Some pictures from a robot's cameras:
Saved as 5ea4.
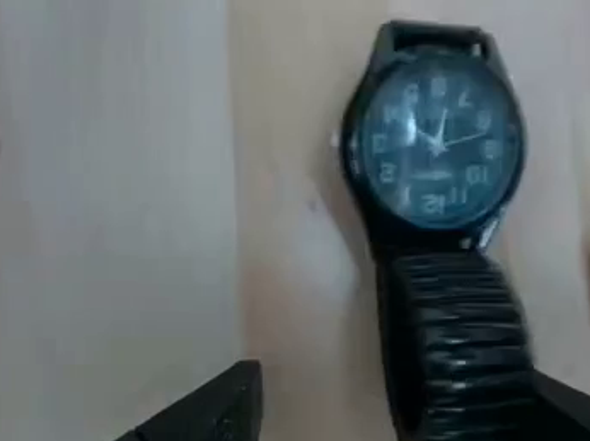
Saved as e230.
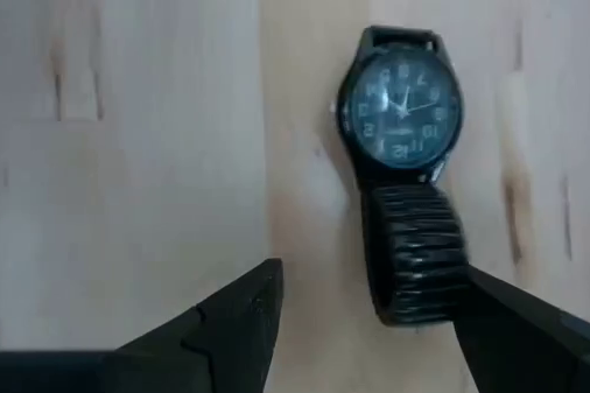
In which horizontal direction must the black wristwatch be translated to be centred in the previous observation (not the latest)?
Left
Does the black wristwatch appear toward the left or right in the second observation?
Right
